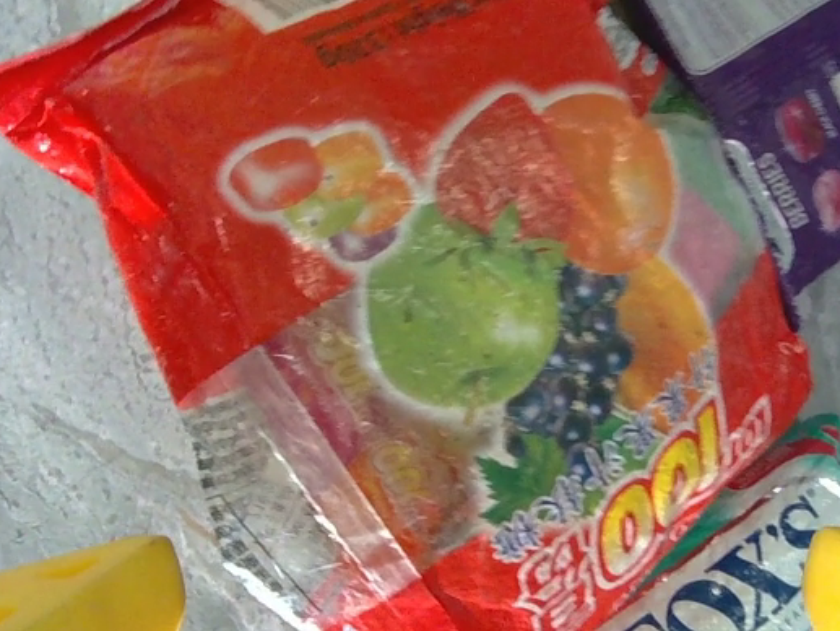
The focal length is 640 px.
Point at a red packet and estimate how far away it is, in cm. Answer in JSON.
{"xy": [455, 306], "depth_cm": 10.7}
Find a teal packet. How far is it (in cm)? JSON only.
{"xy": [730, 599], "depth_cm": 16.8}
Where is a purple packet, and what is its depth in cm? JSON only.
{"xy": [811, 78], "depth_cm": 18.0}
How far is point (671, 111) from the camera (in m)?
0.154
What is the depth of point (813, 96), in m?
0.181
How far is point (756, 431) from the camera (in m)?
0.156
